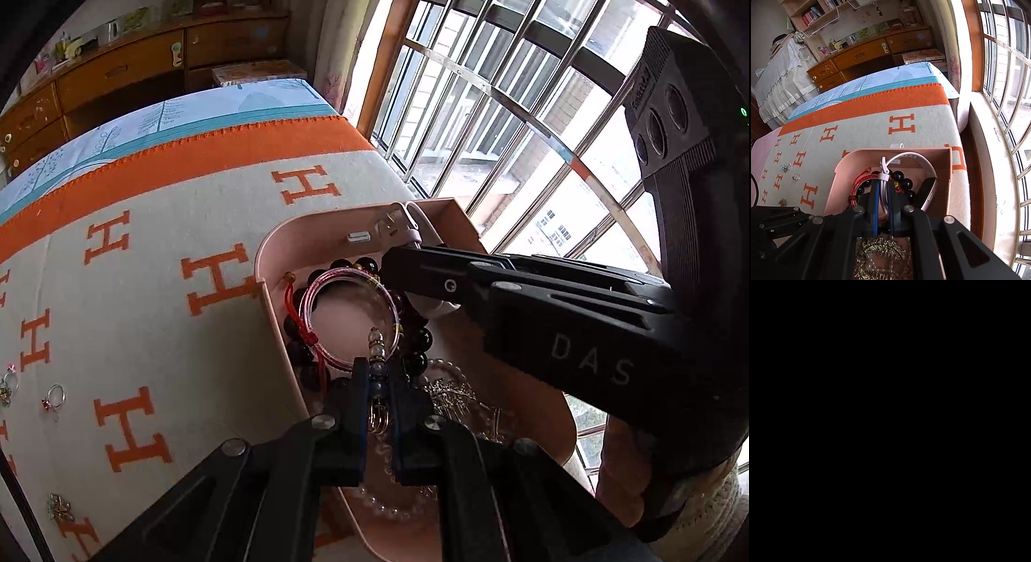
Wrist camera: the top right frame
<question>Estimate the distance between the camera and the white wristband at pixel (912, 155). I need it in millimeters.</question>
<answer>133 millimetres</answer>
<question>What distance is the wooden desk at pixel (860, 56) from the camera at? I need it in millimeters.</question>
<answer>897 millimetres</answer>
<question>what's the real distance the wooden desk at pixel (860, 56) to the gold comb at pixel (881, 247)
I need it in millimeters.</question>
<answer>1152 millimetres</answer>
<question>Estimate, in the real 3D scene, the distance from the flower brooch at pixel (785, 167) to the spot at pixel (860, 85). I need it in millimeters.</question>
<answer>340 millimetres</answer>
<question>How far into the scene is the spot at pixel (919, 188), counting from the camera? I need it in millimeters.</question>
<answer>138 millimetres</answer>
